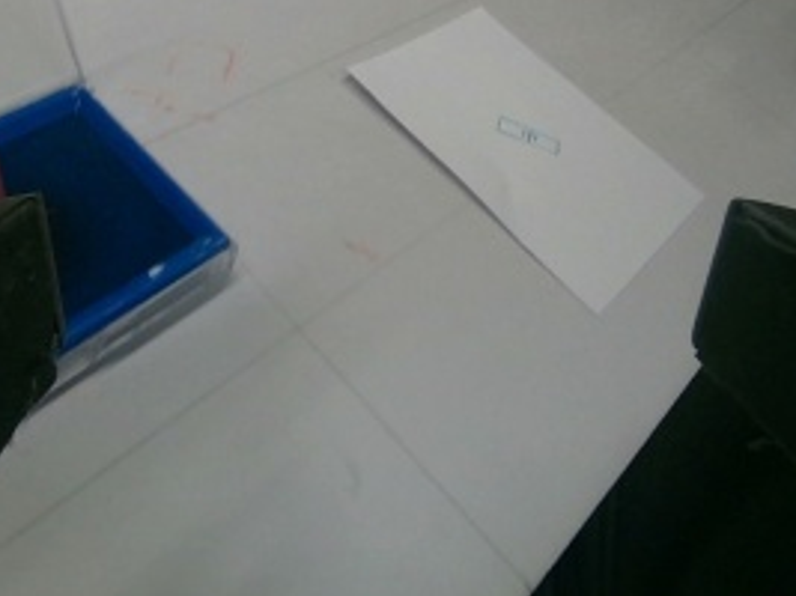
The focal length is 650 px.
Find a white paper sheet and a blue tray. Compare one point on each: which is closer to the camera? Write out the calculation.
White paper sheet: at (585, 195), depth: about 28.6 cm
Blue tray: at (141, 251), depth: about 20.2 cm
Comparison: 20.2 < 28.6
Closer: blue tray
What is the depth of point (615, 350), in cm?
24.6
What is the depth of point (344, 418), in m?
0.205
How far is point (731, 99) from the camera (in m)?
0.356
